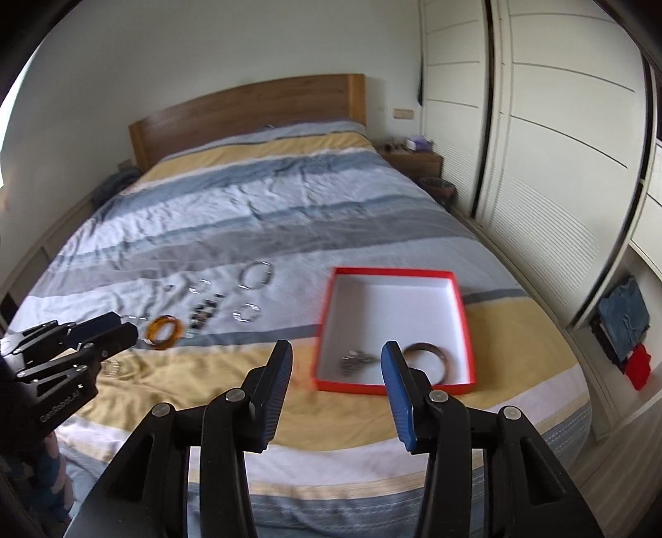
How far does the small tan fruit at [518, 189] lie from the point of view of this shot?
I can't spot any small tan fruit.

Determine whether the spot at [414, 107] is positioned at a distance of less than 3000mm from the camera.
yes

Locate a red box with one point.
[325, 326]

